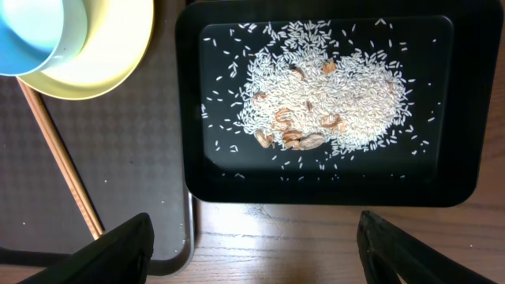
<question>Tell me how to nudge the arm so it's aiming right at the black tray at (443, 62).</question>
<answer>18.7 cm right and 3.8 cm up, roughly.</answer>
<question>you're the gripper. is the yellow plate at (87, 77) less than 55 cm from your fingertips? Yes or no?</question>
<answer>yes</answer>
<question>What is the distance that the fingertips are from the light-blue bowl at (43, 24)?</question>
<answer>32.8 cm.</answer>
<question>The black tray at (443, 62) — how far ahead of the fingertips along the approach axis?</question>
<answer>Approx. 18.6 cm.</answer>
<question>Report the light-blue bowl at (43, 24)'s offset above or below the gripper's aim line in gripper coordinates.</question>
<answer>Shift 7.2 cm up.</answer>
